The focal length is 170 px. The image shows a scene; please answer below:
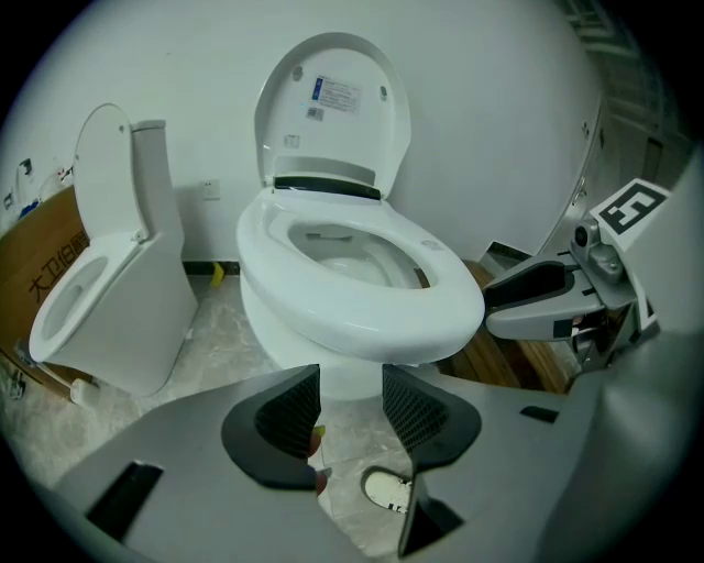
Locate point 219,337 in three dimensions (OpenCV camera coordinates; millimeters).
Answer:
(-510, 210, 531)

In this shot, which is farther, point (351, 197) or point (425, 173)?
point (425, 173)

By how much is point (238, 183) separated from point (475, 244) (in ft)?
4.36

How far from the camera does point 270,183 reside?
0.38 meters

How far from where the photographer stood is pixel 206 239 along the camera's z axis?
2.007 ft

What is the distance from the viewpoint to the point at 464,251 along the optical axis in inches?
37.59

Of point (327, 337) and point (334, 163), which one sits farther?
point (334, 163)

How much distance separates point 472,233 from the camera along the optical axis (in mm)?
867

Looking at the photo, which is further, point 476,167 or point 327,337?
point 476,167

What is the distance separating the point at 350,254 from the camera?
52.3 centimetres

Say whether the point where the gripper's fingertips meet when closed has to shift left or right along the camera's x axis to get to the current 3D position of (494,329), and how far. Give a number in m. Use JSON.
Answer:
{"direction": "right", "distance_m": 0.113}

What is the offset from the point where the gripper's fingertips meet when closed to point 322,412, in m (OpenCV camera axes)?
(-0.096, 0.357, 0.332)

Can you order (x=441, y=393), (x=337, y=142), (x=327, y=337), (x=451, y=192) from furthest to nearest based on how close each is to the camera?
1. (x=451, y=192)
2. (x=337, y=142)
3. (x=327, y=337)
4. (x=441, y=393)

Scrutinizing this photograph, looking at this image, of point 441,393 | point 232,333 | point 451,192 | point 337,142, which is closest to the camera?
point 441,393

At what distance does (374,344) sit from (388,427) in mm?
552

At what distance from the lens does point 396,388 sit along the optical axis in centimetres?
8.6

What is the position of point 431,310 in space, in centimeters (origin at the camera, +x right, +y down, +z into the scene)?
(6.5, 2.2, 12.5)

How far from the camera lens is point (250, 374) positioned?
0.47 m

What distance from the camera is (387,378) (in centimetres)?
9.5

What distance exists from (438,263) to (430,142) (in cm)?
66.8

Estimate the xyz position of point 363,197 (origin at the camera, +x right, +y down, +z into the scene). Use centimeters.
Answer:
(3.6, -23.9, 43.0)

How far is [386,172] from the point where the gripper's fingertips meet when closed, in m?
0.55

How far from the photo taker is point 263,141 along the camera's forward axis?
328 mm

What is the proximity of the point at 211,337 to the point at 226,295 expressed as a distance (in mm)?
225

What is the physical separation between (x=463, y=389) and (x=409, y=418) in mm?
34

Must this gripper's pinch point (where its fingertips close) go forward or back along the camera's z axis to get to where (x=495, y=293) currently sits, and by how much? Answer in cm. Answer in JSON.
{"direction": "forward", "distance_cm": 3.5}

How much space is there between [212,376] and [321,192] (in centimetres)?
67.7
